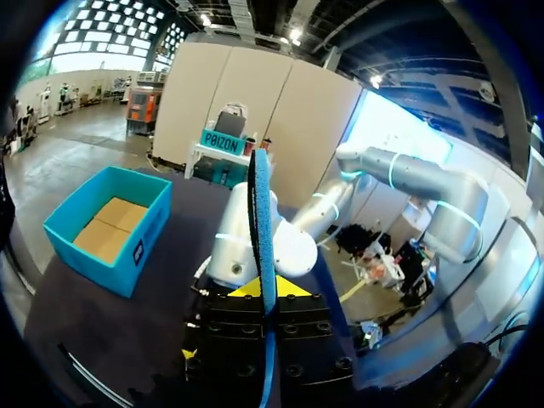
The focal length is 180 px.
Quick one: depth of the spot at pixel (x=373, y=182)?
It's about 214.6 cm away.
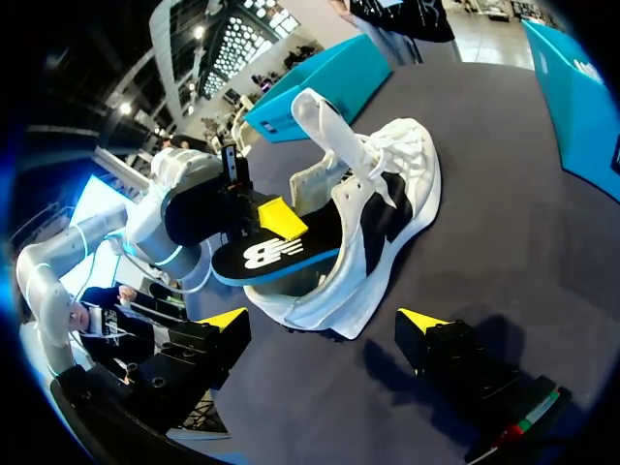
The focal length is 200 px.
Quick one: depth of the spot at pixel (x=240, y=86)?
It's about 523.2 cm away.
